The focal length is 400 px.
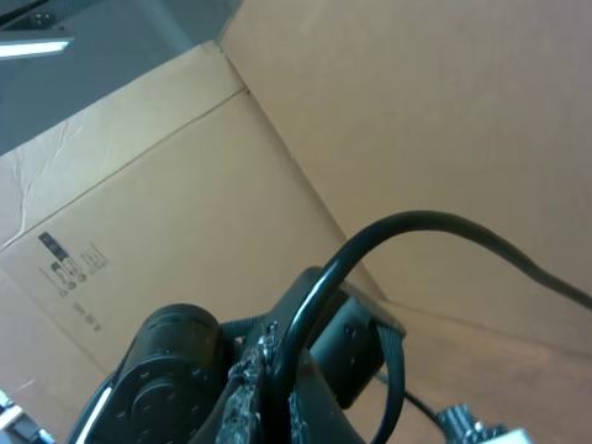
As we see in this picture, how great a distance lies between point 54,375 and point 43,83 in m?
3.313

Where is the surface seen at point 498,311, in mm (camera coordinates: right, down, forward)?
(361, 159, 717)

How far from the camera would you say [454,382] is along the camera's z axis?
28.98 inches

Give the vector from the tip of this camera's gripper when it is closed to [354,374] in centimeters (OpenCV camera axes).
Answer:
(3.5, 5.0, 12.8)

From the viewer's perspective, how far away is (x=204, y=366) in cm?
21.3

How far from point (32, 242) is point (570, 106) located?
91.4 centimetres

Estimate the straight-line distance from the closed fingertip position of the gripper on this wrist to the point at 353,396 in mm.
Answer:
152

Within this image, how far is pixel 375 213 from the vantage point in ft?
2.652

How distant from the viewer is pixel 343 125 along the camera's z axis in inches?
27.87

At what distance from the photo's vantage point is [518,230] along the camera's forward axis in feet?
1.782

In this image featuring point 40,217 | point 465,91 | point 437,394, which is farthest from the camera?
point 40,217

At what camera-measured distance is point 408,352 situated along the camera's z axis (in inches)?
34.49

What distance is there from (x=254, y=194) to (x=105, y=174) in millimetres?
346

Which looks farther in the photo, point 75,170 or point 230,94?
point 230,94

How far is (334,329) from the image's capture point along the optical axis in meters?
0.225

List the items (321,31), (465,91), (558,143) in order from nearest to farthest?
1. (558,143)
2. (465,91)
3. (321,31)

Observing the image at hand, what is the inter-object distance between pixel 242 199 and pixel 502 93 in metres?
0.670

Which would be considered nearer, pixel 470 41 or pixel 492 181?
pixel 470 41

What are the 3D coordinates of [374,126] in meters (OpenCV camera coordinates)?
(0.125, -0.153, 0.641)

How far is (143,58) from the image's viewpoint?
356.6 cm

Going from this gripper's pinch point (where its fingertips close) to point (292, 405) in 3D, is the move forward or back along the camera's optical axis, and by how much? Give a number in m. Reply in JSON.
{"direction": "back", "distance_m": 0.025}

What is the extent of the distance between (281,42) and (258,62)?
118 mm

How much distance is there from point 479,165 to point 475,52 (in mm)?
152

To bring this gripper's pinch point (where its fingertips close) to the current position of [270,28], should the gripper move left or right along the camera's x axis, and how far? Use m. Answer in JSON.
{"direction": "left", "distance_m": 0.043}

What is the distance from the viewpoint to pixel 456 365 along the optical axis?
0.766m

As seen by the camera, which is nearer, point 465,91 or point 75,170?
point 465,91

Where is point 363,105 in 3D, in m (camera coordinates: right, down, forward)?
(0.106, -0.184, 0.633)
